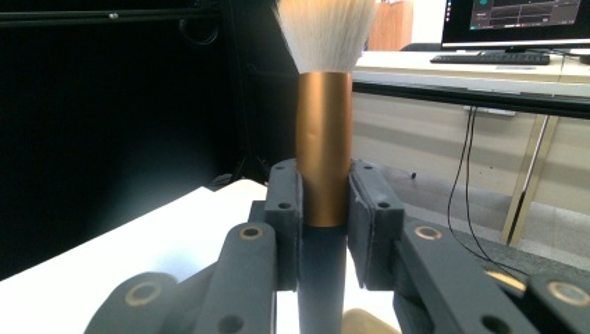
### What depth does the camera see pixel x=110, y=137 at?
[A] 118.2 centimetres
[B] 57.4 centimetres
[A]

### what depth is pixel x=149, y=48 at
[A] 122.2 centimetres
[B] 242.5 centimetres
[C] 481.1 centimetres
[A]

### Need the camera-distance difference: pixel x=95, y=128 minus pixel x=317, y=198.
[A] 104.7 centimetres
[B] 205.0 centimetres
[C] 53.5 centimetres
[D] 401.3 centimetres
[A]

### Range to pixel x=521, y=130?
[A] 193.1 centimetres
[B] 113.1 centimetres
[B]

